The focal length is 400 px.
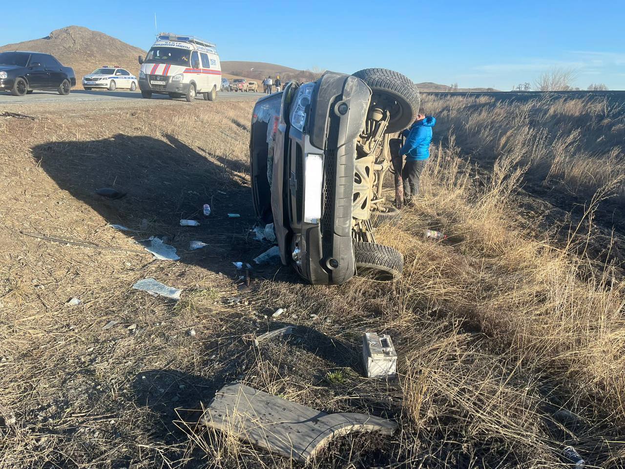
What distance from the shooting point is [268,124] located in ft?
17.3

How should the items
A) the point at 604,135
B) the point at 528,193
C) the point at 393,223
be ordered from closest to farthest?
the point at 393,223 → the point at 528,193 → the point at 604,135

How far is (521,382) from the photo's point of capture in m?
2.74

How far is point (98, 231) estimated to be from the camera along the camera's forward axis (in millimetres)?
4773

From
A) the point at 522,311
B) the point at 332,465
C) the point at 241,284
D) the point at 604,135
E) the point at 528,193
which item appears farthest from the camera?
the point at 604,135

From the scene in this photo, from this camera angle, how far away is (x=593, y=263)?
501cm

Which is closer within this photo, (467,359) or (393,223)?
(467,359)

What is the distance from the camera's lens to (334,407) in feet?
8.14

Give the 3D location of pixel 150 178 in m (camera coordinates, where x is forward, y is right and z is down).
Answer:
(6.89, -2.79, -0.97)

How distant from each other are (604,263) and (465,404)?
4003 mm

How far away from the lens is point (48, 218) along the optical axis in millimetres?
4578

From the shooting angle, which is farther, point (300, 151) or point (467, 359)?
point (300, 151)

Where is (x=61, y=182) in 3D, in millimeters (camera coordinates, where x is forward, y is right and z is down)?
(5449, -3418, -708)

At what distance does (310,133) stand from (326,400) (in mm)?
2070

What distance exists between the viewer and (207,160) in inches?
359

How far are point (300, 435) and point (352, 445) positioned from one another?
29 centimetres

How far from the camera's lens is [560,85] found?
1035 inches

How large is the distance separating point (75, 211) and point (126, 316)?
2308 mm

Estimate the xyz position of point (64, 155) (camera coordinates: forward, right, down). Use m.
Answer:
(6.22, -3.85, -1.23)

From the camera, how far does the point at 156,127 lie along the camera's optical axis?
9.63 metres

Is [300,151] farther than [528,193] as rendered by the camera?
No

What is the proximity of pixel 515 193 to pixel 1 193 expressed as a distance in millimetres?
8849

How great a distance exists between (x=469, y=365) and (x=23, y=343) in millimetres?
3231
